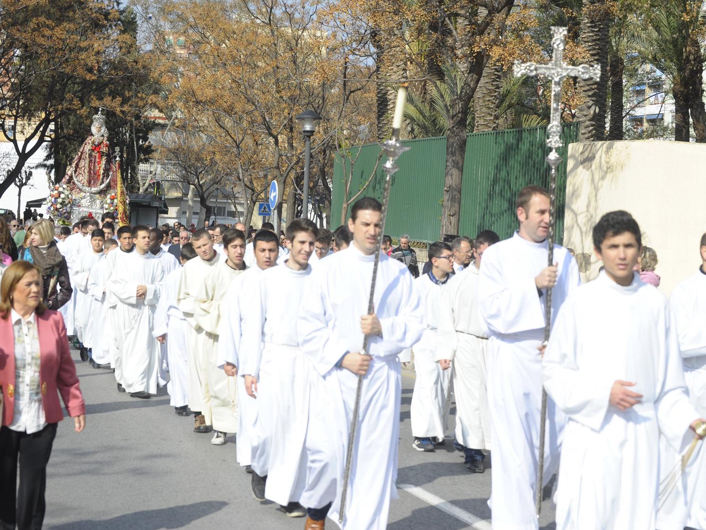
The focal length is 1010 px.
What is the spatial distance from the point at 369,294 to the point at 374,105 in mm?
33139

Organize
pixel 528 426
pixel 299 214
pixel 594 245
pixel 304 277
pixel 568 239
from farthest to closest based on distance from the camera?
pixel 299 214 > pixel 568 239 > pixel 304 277 > pixel 528 426 > pixel 594 245

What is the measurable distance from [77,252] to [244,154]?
63.8 feet

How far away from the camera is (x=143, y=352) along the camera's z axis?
450 inches

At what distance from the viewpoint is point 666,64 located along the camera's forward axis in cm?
2393

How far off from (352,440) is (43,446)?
1.65 meters

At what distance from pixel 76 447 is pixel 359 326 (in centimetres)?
370

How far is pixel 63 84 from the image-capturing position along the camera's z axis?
35.4m

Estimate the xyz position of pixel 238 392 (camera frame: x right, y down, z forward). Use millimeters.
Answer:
(-901, 998, 7917)

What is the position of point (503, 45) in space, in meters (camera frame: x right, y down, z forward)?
(2.28, -3.33, 15.25)

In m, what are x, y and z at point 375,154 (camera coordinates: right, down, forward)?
(0.58, -2.80, 25.61)

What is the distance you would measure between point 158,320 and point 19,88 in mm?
25260

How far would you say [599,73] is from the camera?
246 inches

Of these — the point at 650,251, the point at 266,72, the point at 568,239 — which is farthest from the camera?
the point at 266,72

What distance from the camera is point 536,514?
5.76 meters

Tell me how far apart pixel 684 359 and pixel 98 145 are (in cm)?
2898

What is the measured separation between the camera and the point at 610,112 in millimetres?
26780

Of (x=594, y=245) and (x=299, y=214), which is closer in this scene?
(x=594, y=245)

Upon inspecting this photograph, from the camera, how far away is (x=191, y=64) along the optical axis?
100 feet

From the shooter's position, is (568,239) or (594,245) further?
(568,239)

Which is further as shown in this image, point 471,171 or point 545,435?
point 471,171

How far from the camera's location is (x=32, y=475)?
5.30m

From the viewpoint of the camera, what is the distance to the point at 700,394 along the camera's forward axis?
6457mm
